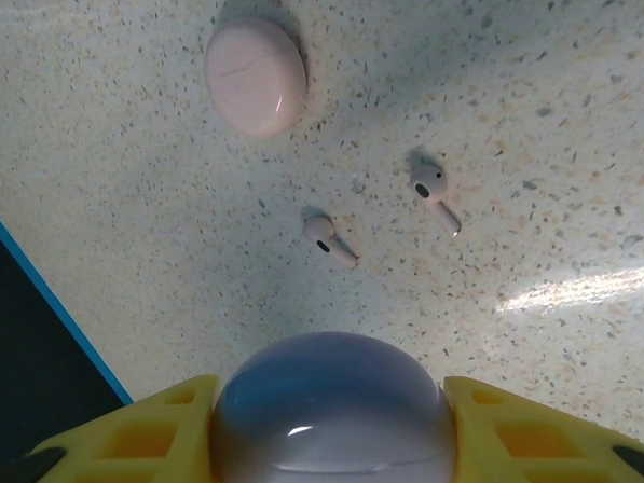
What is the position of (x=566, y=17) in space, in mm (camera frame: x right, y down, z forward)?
(74, -68, 125)

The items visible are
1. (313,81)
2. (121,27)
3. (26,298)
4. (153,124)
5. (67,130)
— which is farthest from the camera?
(26,298)

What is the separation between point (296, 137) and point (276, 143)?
0.01 meters

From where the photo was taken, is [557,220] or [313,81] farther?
[313,81]

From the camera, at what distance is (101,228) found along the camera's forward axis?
35.3cm

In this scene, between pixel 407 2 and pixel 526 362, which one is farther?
pixel 526 362

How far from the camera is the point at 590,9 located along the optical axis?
4.78 inches

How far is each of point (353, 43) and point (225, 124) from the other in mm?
86

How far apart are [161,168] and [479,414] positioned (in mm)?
248

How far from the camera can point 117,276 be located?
38.0cm

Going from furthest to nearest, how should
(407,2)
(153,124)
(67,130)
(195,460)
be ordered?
1. (67,130)
2. (153,124)
3. (407,2)
4. (195,460)

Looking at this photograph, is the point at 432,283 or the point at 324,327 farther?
the point at 324,327

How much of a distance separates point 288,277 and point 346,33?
0.14 meters

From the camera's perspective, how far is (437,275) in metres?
0.19

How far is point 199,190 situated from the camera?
0.26m

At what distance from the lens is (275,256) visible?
24.8 cm

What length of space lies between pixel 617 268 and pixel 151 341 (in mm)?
382

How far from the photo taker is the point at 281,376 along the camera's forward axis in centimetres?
7.7

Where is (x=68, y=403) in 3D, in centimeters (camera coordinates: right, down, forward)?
(-32.8, 21.0, 54.5)

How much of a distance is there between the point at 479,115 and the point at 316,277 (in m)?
0.12

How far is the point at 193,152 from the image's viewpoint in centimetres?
24.6

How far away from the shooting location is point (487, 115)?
5.92 inches

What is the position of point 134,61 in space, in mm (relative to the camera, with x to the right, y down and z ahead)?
(-105, -101, 238)
